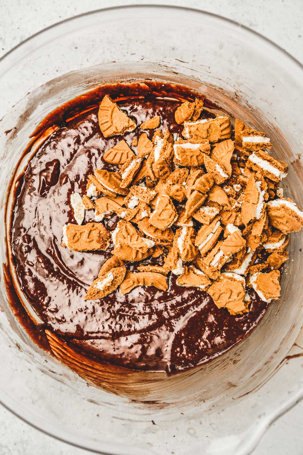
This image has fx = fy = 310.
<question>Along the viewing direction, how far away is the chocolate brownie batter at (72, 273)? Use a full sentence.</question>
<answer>Looking through the camera, the chocolate brownie batter at (72, 273) is about 8.8 inches away.</answer>
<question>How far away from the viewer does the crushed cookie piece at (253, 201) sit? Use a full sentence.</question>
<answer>The depth of the crushed cookie piece at (253, 201) is 7.5 inches.</answer>
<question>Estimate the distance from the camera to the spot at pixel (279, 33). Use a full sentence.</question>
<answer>Looking through the camera, the spot at pixel (279, 33) is about 9.1 inches away.</answer>
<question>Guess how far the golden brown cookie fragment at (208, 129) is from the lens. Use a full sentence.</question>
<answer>Looking through the camera, the golden brown cookie fragment at (208, 129) is about 8.2 inches away.</answer>
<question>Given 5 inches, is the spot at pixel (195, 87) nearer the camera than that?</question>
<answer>no</answer>
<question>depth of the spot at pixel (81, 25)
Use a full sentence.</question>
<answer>The spot at pixel (81, 25) appears at a camera distance of 8.4 inches.</answer>
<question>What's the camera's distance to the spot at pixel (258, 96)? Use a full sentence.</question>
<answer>The photo places the spot at pixel (258, 96) at a depth of 9.1 inches.</answer>
